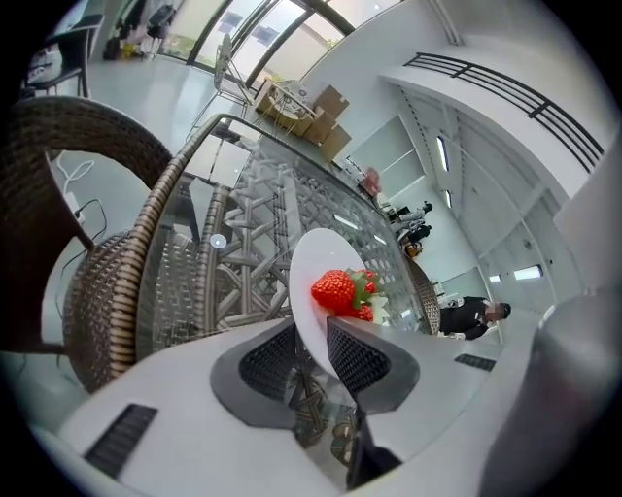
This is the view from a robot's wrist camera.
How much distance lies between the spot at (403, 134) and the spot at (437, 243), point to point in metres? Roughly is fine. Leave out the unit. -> 3.8
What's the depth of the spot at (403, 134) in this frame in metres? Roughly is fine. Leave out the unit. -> 3.3
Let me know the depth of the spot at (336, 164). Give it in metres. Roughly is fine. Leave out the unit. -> 3.9
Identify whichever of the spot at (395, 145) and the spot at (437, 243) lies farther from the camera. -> spot at (437, 243)
